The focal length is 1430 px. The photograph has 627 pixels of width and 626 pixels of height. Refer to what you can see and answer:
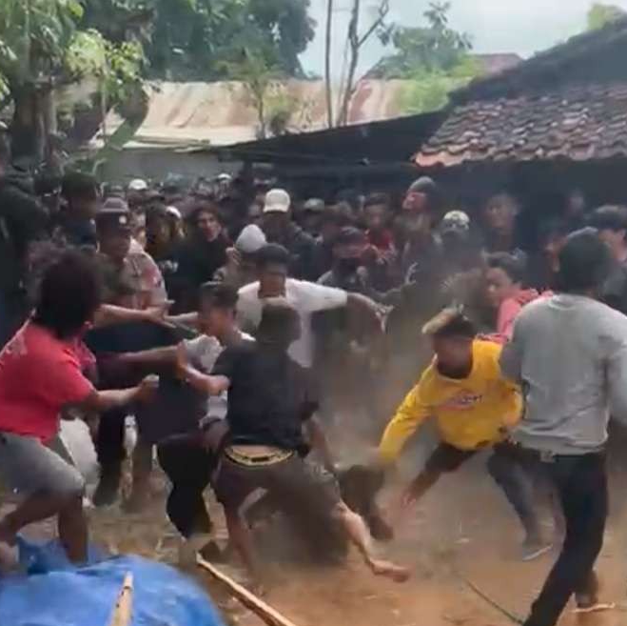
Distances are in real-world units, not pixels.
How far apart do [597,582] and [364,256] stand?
3.81 m

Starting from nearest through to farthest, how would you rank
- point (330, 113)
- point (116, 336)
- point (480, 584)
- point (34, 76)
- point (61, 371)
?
point (61, 371)
point (480, 584)
point (116, 336)
point (34, 76)
point (330, 113)

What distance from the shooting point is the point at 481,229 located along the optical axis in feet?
35.1

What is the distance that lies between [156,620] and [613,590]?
10.3 feet

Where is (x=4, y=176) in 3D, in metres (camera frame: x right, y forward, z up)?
(-1.99, 9.19, 0.88)

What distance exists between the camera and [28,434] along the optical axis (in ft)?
19.6

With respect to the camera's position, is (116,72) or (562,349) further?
(116,72)

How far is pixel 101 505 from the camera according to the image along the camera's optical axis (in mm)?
8819

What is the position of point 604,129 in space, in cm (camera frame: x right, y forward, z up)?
(268, 1318, 169)

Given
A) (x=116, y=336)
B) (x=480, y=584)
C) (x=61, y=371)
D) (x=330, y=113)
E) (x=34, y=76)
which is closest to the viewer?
(x=61, y=371)

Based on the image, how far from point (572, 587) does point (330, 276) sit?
432 centimetres

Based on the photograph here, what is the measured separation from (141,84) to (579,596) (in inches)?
676

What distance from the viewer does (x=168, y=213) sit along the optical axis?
10701mm

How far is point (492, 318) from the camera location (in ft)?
27.8

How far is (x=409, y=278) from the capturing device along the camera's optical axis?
9.68 metres

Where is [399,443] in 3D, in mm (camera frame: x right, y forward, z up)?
(433, 7232, -660)

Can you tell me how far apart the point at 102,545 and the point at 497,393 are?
2.37 m

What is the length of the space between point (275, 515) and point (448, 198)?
5.70 meters

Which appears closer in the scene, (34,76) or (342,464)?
(342,464)

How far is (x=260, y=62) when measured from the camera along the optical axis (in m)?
33.0

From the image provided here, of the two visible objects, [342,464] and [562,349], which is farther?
[342,464]

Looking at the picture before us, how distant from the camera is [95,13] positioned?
23.0 metres

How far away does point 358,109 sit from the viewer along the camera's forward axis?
35.2m
